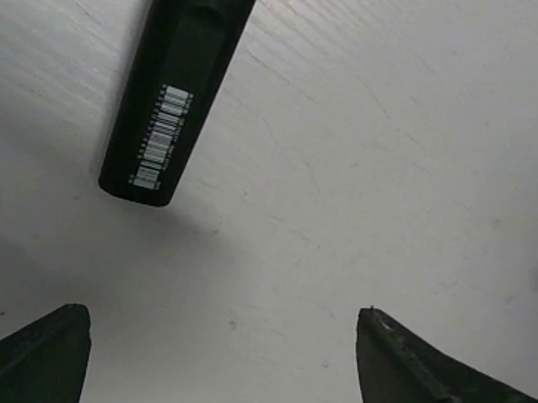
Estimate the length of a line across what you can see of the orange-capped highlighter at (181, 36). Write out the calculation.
Physical size ≈ 2.6 cm
Edges: (143, 22), (231, 55)
Size in pixels = sqrt((231 - 143)^2 + (55 - 22)^2) = 94 px
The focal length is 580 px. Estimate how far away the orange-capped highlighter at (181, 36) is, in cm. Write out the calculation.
Depth = focal length * physical size / size in pixels = 580 * 2.6 / 94 = 16.0 cm
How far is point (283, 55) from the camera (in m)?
0.19
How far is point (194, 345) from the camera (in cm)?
23.1
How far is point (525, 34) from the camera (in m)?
0.21
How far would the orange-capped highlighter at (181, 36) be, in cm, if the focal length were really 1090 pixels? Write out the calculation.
Depth = focal length * physical size / size in pixels = 1090 * 2.6 / 94 = 30.1 cm
